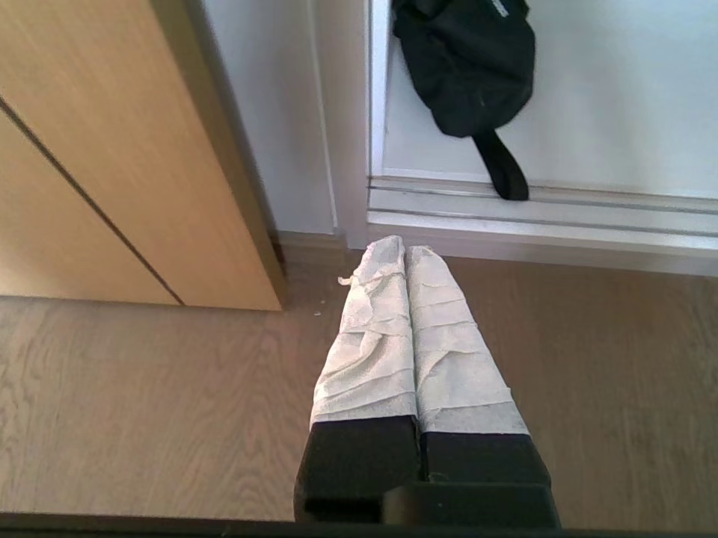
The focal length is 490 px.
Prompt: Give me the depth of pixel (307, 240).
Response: 75.5 centimetres, roughly.

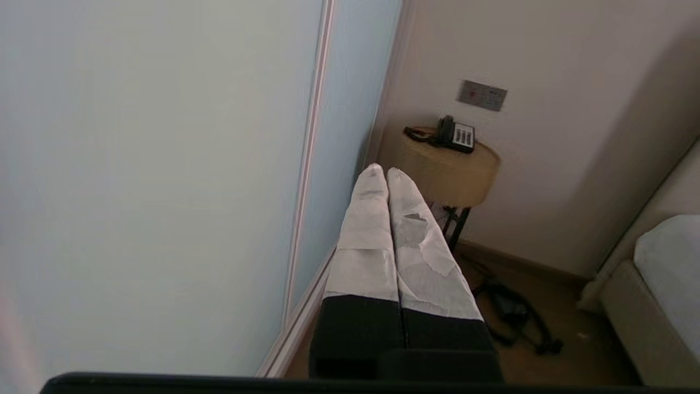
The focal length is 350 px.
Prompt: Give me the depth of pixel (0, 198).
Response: 22.2 centimetres, roughly.

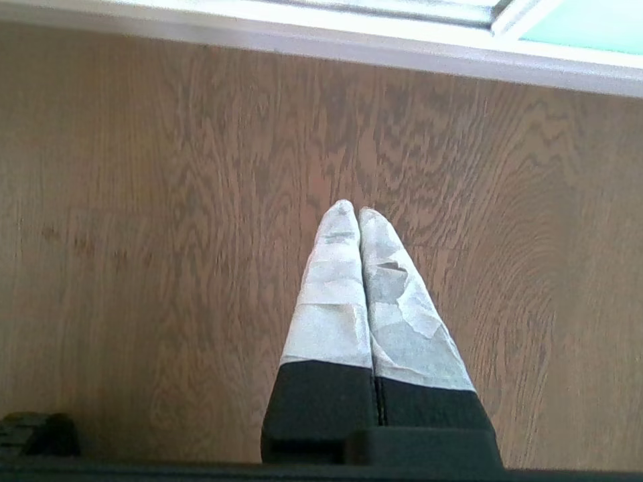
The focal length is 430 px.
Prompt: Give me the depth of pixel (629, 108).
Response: 56.1 centimetres, roughly.

